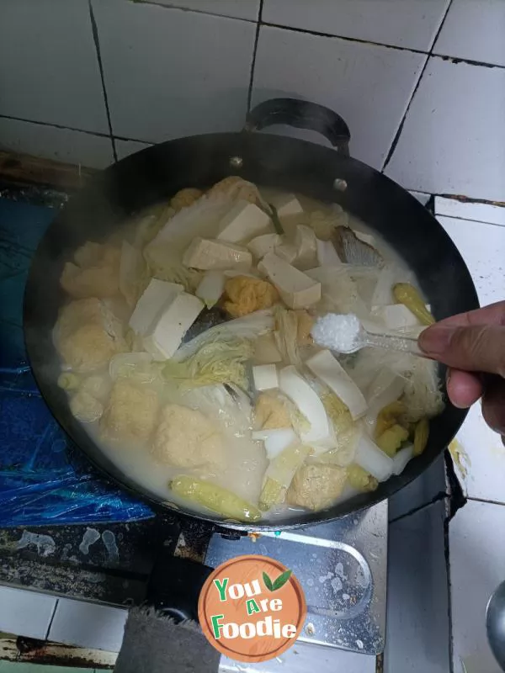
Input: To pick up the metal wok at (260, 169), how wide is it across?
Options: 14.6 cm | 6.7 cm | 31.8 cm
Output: 31.8 cm
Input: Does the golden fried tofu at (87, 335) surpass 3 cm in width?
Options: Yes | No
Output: Yes
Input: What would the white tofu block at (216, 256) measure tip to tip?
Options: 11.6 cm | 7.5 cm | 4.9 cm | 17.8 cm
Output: 4.9 cm
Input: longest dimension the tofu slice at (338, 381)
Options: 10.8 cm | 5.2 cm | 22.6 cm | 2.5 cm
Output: 5.2 cm
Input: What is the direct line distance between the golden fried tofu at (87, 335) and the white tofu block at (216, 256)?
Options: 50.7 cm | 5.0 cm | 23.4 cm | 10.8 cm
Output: 10.8 cm
